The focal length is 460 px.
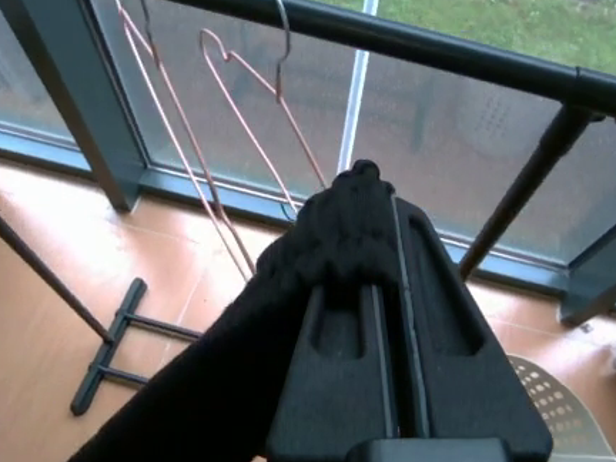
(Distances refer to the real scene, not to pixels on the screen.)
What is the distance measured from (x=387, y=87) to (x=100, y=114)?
0.77 m

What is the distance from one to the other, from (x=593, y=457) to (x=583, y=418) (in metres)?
0.08

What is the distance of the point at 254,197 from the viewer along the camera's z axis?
155.0cm

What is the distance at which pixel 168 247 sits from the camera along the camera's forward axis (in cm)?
152.4

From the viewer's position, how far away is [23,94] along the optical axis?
149.7 cm

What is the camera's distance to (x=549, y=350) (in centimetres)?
138.6

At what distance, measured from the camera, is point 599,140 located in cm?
102.8

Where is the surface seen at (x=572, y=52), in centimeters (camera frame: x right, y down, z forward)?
(52.4, -35.5, 87.5)

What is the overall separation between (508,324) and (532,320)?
0.09 m

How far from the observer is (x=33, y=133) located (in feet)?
5.41

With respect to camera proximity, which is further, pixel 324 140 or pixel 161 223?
pixel 161 223

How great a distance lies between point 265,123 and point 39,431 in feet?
3.29

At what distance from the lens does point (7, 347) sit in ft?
4.43

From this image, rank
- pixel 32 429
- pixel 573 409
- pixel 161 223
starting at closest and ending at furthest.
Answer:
1. pixel 573 409
2. pixel 32 429
3. pixel 161 223

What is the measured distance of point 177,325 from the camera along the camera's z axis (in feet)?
4.57

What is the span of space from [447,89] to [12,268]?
136.0 centimetres

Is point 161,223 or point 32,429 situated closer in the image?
point 32,429

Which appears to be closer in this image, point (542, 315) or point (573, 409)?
point (573, 409)

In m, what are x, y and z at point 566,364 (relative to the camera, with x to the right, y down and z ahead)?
(0.800, 0.413, 1.366)

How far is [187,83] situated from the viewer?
1.25 meters

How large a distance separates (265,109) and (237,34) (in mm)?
214

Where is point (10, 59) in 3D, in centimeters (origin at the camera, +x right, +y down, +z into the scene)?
(-83.3, -48.4, 136.4)

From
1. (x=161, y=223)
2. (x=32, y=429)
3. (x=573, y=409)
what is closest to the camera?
(x=573, y=409)
